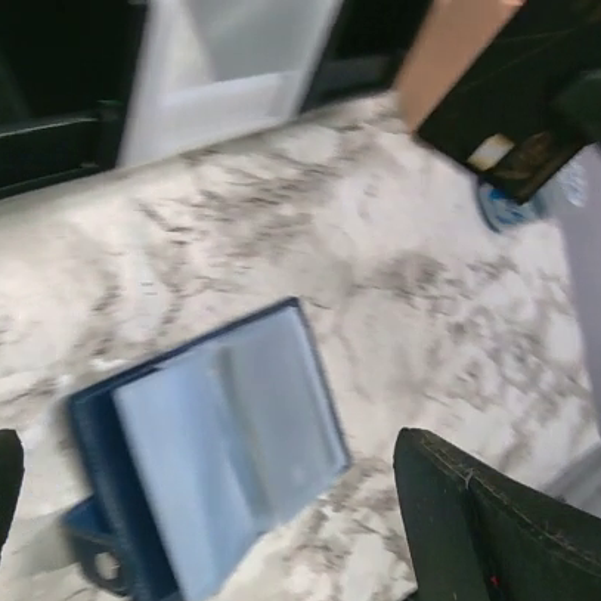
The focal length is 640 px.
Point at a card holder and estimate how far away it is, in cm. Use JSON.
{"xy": [208, 442], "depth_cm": 28.7}
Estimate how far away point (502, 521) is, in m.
0.091
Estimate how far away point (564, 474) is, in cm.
62.2
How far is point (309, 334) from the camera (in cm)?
35.6
